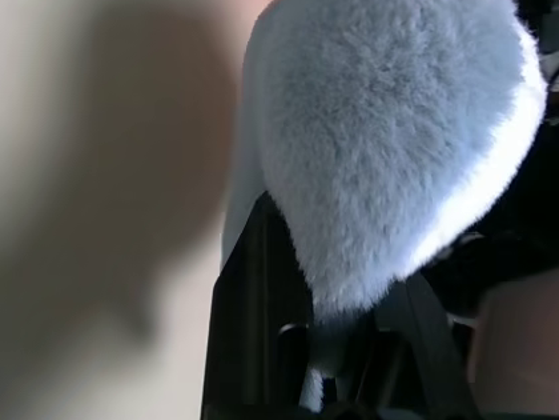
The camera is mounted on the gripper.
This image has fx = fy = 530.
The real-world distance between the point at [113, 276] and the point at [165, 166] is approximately 4 cm.
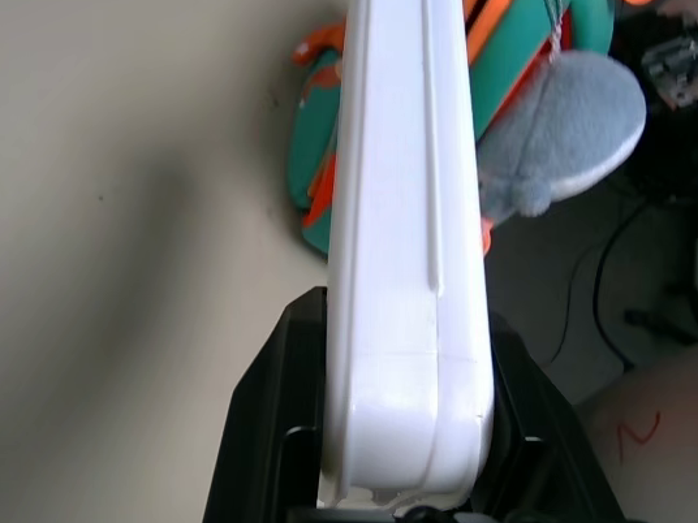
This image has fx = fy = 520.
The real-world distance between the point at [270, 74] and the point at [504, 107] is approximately 25 cm.
